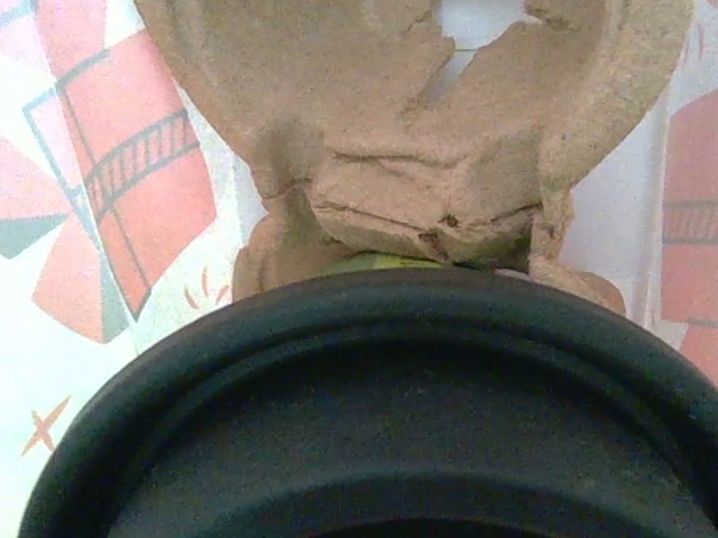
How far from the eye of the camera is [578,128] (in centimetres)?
10.3

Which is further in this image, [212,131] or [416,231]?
[212,131]

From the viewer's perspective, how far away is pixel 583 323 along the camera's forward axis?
0.199 ft

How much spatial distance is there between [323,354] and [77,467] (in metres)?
0.028

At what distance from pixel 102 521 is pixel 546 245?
0.087 m

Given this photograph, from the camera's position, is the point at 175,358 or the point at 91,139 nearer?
the point at 175,358

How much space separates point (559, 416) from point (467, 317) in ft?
0.043

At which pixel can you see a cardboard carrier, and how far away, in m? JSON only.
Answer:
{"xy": [376, 72], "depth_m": 0.143}

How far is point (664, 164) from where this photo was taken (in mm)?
154

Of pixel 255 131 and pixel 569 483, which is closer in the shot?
pixel 569 483

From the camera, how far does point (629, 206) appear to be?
158 mm

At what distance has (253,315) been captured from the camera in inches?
2.45

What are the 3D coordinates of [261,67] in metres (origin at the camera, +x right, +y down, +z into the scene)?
(-0.021, -0.043, 0.140)

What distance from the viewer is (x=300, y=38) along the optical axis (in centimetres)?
14.2

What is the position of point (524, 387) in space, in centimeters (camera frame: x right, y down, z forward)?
(1.6, 1.2, 6.1)

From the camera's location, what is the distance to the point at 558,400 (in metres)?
0.060

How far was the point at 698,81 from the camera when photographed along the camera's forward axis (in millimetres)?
147

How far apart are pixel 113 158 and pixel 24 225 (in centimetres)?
3.4
